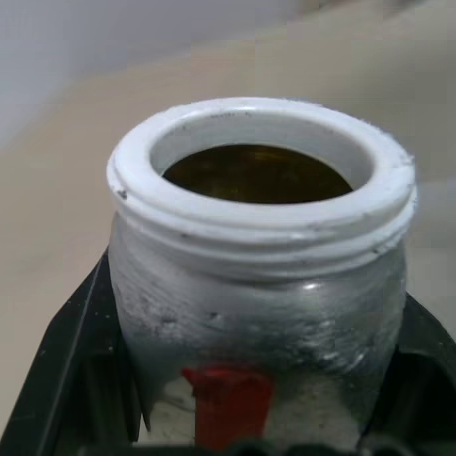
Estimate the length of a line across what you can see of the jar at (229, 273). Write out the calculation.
Real size ≈ 4.4 cm
Endpoints: (111, 274), (405, 272)
Size in the image = √((405 - 111)² + (274 - 272)²) = 294 px
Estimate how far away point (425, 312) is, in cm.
6.5
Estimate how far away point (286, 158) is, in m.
0.069
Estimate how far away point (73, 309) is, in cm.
6.5
